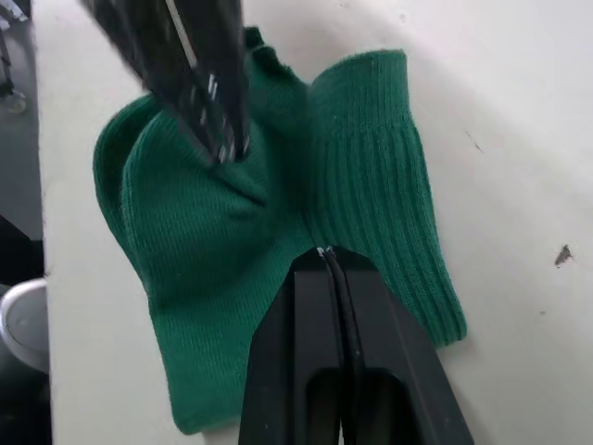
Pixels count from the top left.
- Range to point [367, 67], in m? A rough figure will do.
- 0.12 metres
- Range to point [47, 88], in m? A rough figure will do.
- 0.21 metres
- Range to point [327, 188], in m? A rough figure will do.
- 0.11 metres
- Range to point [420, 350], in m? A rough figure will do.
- 0.06 metres
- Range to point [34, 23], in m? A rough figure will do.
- 0.25 metres
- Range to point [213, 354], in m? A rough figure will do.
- 0.10 metres
